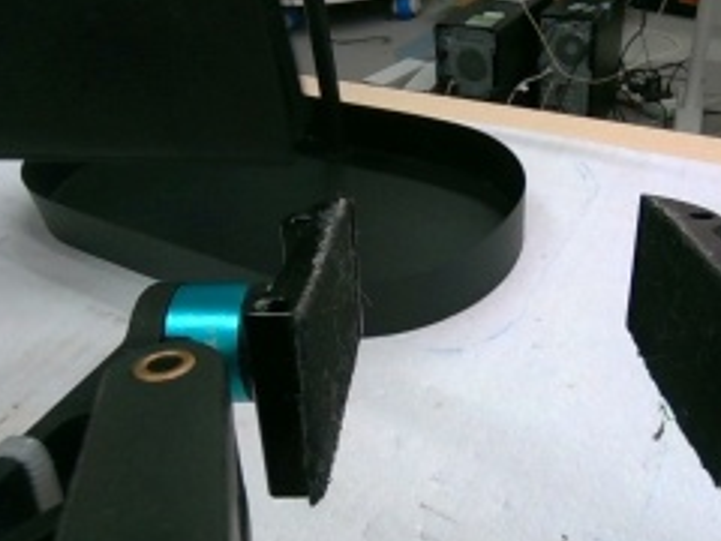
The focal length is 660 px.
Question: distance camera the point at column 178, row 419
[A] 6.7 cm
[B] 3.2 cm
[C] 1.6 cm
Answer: A

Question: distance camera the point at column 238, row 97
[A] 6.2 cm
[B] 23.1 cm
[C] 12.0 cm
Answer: B

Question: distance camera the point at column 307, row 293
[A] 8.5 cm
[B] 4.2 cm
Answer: A

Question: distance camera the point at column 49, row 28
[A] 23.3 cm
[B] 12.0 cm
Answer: A

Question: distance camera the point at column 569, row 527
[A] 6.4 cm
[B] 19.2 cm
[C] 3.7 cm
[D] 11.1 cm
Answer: B

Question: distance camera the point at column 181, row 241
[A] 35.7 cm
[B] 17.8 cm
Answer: A

